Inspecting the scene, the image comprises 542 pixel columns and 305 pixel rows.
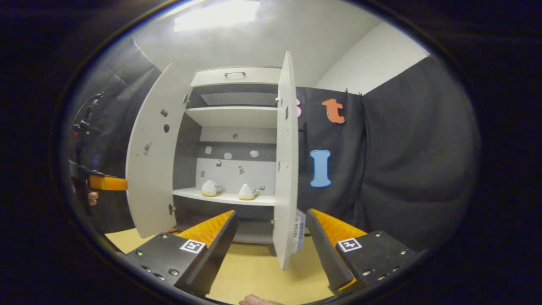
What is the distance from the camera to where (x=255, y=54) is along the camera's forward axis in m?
1.284

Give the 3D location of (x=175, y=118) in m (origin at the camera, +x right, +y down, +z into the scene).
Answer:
(-0.430, -0.189, 0.473)

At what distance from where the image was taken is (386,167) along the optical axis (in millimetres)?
745

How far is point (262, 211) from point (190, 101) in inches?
31.61

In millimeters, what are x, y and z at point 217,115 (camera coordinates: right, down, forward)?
(-289, -242, 657)

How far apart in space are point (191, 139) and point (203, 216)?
0.507 m

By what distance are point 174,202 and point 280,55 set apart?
1.981 m

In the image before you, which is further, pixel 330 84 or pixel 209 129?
pixel 330 84

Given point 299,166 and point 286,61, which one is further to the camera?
point 299,166

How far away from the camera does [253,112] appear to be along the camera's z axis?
636 mm

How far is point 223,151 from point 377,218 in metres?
1.289

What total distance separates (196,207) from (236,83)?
83.6 cm

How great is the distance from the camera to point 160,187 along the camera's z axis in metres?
0.381

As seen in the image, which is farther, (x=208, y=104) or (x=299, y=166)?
(x=299, y=166)

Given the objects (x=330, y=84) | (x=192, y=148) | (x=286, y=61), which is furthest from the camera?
(x=330, y=84)

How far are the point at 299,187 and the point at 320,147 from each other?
0.386 m

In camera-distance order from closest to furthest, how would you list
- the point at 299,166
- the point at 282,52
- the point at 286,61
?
the point at 286,61, the point at 299,166, the point at 282,52

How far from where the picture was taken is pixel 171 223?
1.299 feet

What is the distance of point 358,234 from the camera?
7.6 centimetres

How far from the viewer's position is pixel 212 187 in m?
0.544

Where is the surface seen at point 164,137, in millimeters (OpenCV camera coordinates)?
(-427, -81, 412)

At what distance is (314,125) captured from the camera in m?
1.029
